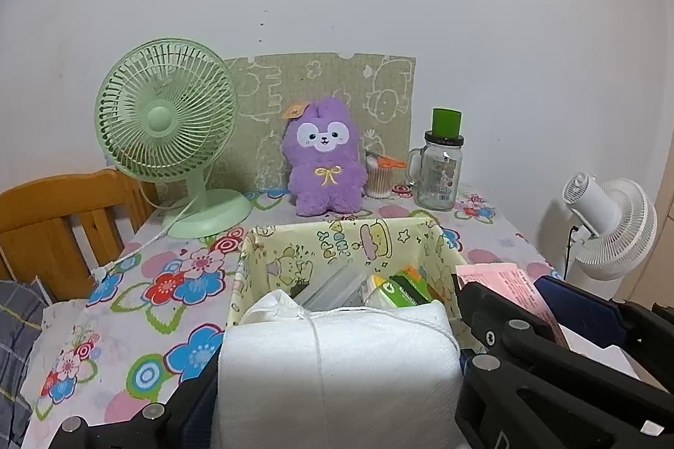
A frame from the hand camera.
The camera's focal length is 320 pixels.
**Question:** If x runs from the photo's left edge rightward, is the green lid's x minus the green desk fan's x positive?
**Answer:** yes

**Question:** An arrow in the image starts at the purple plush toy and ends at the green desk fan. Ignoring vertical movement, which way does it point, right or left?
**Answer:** left

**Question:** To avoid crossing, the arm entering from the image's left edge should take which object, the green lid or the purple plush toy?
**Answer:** the purple plush toy

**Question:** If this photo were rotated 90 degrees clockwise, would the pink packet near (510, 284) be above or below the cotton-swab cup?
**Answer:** below

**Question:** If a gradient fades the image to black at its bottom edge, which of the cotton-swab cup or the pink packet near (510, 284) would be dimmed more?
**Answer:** the pink packet

